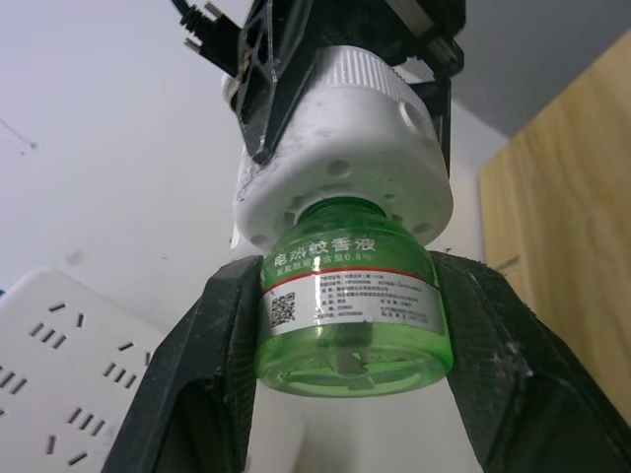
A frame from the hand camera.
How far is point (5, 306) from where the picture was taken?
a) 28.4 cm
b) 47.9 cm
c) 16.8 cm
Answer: c)
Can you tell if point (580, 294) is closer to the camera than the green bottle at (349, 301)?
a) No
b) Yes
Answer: a)
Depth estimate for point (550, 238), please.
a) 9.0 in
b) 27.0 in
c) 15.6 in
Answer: c)
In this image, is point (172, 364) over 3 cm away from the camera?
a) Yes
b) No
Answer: a)
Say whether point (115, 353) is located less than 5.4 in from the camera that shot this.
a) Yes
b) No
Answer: b)
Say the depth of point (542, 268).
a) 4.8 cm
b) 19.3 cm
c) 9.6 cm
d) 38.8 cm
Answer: d)
